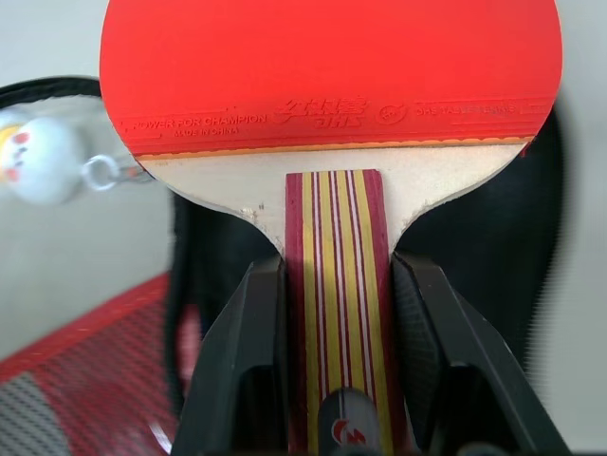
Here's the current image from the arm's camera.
what is distance between the spot at <135, 93> and the spot at <378, 247>
(Unit: cm) Answer in JSON.

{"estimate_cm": 8.4}

Is the spot at <378, 247> less than 16 cm out from the lens? Answer in JSON.

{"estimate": true}

Find out if the spot at <236, 110> is farther than 4.4 cm from the camera
Answer in JSON.

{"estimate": true}

From this vantage point, how far off is the spot at <492, 174>, in cm? Answer in JSON.

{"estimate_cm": 10.2}

Calculate the distance from the spot at <232, 346> to the spot at <492, 174>. (Unit: cm) Answer in JSON.

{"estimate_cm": 8.3}

Work out how far the spot at <294, 283> is from the camera's viewpoint. (Unit: cm) Answer in JSON.

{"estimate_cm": 8.3}

